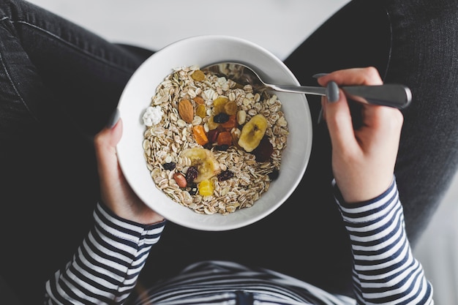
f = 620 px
Planning a pinch grasp on the white bowl at (x=203, y=58): how wide is it? Answer in a sentence.
The estimated width of the white bowl at (x=203, y=58) is 6.6 in.
Find the distance between the metal spoon and the camera. Answer in a sentence.
From the look of it, the metal spoon is 19.1 in from the camera.
Determine the length of the metal spoon. Tell me briefly.
The length of the metal spoon is about 6.4 in.
